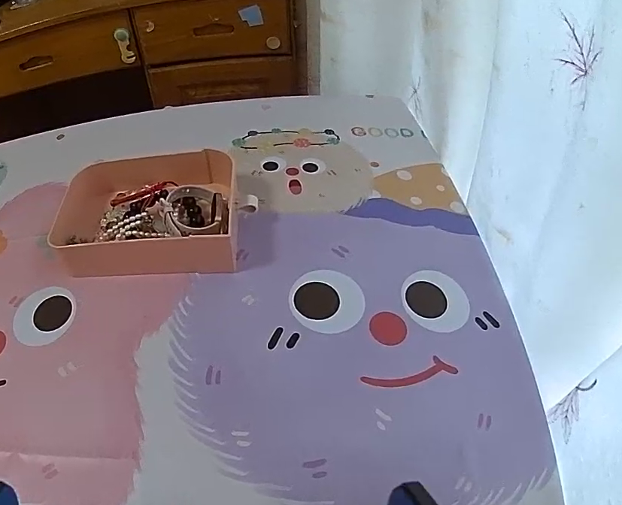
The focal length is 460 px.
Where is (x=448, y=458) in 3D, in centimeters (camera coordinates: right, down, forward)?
(11.2, 14.8, 31.6)

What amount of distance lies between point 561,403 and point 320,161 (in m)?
0.362

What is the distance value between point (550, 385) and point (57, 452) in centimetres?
41.6

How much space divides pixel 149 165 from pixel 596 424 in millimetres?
480

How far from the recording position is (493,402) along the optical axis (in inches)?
13.73

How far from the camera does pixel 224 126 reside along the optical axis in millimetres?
583

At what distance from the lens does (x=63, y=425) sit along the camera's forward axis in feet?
1.011

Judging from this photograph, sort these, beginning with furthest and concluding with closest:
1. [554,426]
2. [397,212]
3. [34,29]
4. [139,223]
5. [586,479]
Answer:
[34,29] → [397,212] → [139,223] → [554,426] → [586,479]

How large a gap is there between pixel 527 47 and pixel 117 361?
425 mm

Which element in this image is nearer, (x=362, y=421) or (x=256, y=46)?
(x=362, y=421)

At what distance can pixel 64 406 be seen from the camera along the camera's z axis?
0.319 metres

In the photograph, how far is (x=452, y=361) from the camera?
1.219ft

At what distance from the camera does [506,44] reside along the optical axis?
0.337 meters

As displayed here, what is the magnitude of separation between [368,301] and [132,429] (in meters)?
0.227

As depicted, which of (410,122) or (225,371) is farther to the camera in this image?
(410,122)

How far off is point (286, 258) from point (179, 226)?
0.338 feet

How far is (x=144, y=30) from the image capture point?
0.894 meters

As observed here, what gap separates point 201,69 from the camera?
3.264ft

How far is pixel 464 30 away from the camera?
43.5 cm

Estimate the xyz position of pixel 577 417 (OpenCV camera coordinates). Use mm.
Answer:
(212, 109, 296)

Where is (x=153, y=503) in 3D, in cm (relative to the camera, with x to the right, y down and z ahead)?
(-10.8, 17.7, 27.6)

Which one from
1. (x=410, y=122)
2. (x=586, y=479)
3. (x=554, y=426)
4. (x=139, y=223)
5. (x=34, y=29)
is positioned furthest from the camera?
(x=34, y=29)

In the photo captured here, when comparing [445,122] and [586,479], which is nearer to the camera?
[586,479]
